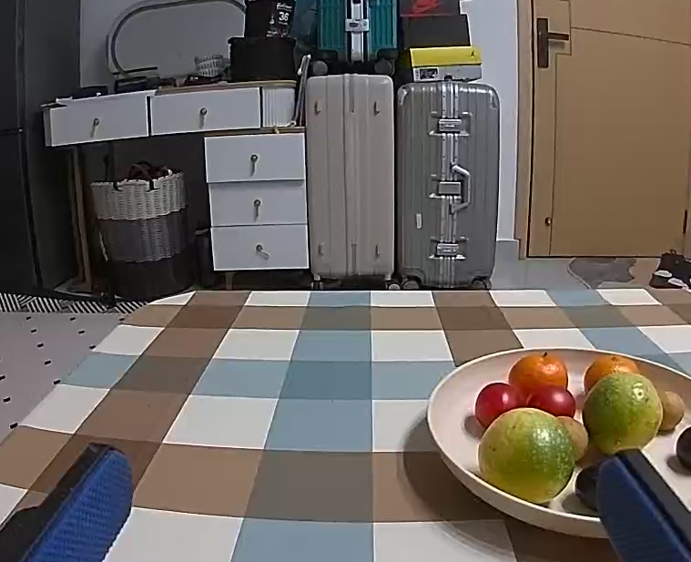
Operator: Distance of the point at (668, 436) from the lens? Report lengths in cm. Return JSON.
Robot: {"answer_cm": 30.5}
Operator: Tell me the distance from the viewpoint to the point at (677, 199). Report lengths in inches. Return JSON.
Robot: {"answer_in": 92.9}
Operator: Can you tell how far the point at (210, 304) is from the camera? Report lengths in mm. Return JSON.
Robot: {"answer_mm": 575}
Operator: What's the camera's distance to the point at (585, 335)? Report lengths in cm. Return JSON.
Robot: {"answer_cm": 48.1}
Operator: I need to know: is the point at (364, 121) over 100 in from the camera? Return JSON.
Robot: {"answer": false}
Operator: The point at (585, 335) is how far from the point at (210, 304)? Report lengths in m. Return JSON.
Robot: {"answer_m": 0.375}
